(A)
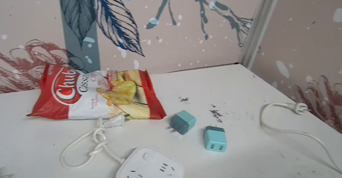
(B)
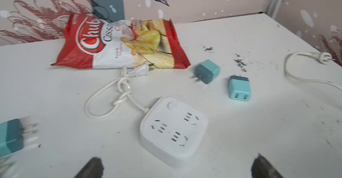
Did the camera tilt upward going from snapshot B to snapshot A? Yes.
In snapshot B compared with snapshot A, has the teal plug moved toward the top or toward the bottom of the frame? Toward the top.
